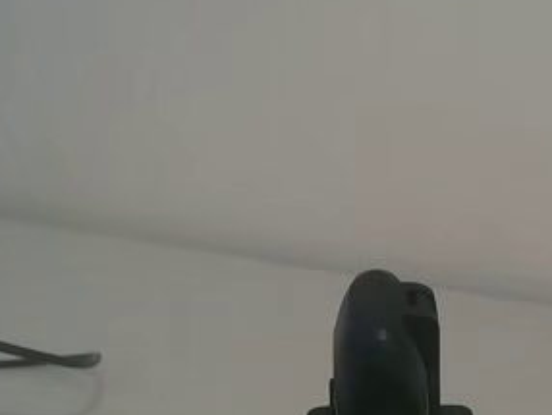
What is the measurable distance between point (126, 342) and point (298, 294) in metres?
0.133

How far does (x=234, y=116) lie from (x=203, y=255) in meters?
0.118

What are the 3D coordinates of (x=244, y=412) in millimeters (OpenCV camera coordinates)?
(-18, 118, 433)

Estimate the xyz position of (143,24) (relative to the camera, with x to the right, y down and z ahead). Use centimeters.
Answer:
(-10.6, -14.9, 64.9)

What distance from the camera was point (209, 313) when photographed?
54.9cm

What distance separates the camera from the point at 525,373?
0.446 metres

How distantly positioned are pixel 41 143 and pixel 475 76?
41.5 centimetres

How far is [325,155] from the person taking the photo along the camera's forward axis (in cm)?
62.2

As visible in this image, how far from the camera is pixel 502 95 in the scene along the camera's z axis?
54.3 centimetres

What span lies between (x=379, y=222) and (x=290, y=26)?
17.0cm

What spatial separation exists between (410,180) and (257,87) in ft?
0.472

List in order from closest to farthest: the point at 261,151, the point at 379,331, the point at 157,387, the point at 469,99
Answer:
1. the point at 379,331
2. the point at 157,387
3. the point at 469,99
4. the point at 261,151

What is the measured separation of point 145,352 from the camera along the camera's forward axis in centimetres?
50.3

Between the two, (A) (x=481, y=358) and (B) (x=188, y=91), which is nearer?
(A) (x=481, y=358)

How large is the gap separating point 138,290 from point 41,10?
270 millimetres

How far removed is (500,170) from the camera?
0.563m

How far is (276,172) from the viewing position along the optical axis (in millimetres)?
647

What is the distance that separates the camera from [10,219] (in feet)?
2.348

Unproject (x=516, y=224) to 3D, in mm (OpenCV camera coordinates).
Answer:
(186, 13, 573)

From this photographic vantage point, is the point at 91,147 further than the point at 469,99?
Yes

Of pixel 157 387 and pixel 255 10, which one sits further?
pixel 255 10

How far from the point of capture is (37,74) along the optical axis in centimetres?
71.5

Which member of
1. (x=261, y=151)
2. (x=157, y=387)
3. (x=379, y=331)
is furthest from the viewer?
(x=261, y=151)
